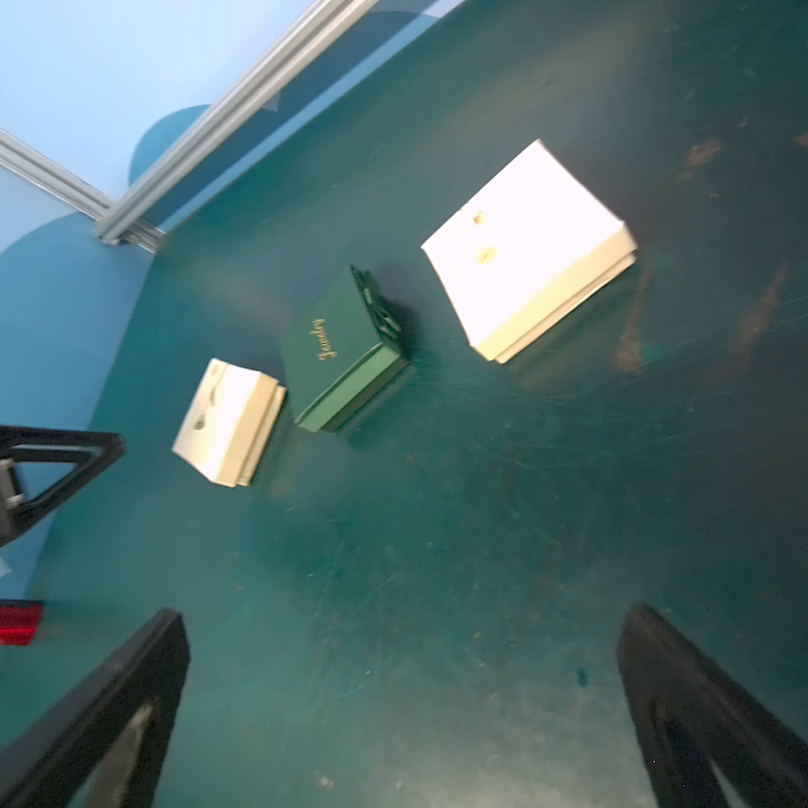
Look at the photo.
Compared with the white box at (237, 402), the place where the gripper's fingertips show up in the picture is lower.
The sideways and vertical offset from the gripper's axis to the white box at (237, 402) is 5.3 inches to the left and 3.5 inches down.
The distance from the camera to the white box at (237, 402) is 14.7 inches.
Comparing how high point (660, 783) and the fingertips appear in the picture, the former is lower.
